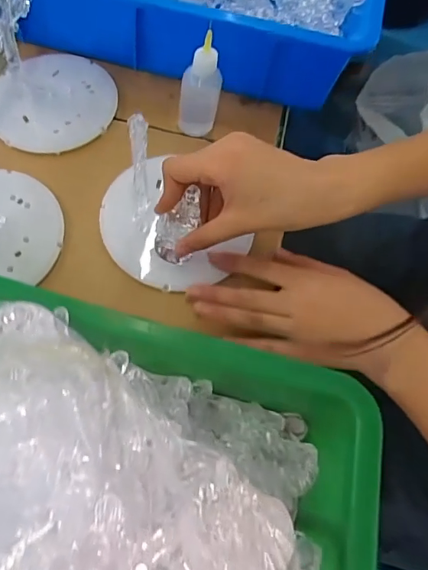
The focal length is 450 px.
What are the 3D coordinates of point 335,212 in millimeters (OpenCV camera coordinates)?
(77, -51, 319)

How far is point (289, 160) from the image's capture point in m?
0.320

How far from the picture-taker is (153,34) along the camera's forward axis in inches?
16.04

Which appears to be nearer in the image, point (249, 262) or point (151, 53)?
point (249, 262)

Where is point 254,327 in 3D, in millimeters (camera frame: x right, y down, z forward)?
(26, 28, 347)

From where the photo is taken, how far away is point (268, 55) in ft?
1.330

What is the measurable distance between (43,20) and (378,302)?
1.323ft

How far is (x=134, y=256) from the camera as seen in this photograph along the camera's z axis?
366mm

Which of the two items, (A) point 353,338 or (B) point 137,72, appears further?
(B) point 137,72

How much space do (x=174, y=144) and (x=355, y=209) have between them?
186 mm

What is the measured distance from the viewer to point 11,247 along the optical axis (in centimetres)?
35.9

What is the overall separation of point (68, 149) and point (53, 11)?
14.0cm

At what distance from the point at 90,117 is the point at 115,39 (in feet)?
0.276

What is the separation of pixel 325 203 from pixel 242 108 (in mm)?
196

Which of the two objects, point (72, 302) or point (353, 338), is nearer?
point (72, 302)

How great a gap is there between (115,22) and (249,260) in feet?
0.859

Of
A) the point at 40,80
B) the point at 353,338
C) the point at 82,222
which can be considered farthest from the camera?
the point at 40,80

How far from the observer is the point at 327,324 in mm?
348

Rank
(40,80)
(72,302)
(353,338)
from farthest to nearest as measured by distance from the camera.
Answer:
(40,80), (353,338), (72,302)

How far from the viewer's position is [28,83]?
41.5 centimetres

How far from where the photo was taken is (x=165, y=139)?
0.423 m

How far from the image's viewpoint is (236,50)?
1.338 ft

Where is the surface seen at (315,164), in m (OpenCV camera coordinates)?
(0.067, -0.086, 0.326)
